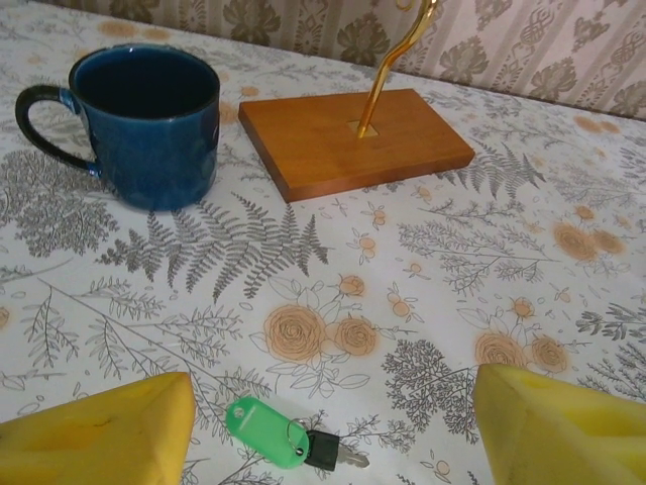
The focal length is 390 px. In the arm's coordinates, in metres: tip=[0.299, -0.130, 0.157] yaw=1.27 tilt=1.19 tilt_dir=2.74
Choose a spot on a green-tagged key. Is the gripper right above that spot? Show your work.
Green-tagged key: pixel (263, 432)
Spot straight below the gripper: below the image
Offset right in the image ≈ -0.004 m
Offset up in the image ≈ 0.027 m
Image right, in the arm's axes = (cos(yaw), sin(yaw)) = (cos(1.27), sin(1.27)) = (0.296, 0.955)
Image up, in the arm's axes = (-sin(yaw), cos(yaw)) = (-0.955, 0.296)
Move = offset right * image right + offset up * image up = -0.004 * (0.296, 0.955) + 0.027 * (-0.955, 0.296) = (-0.027, 0.004) m
Target = tip + move = (0.299, -0.130) + (-0.027, 0.004) = (0.272, -0.126) m
Length of the move = sqrt((-0.027)^2 + 0.004^2) = 0.027 m
Lined up (within 0.02 m)? 0.027 >= 0.02, so no
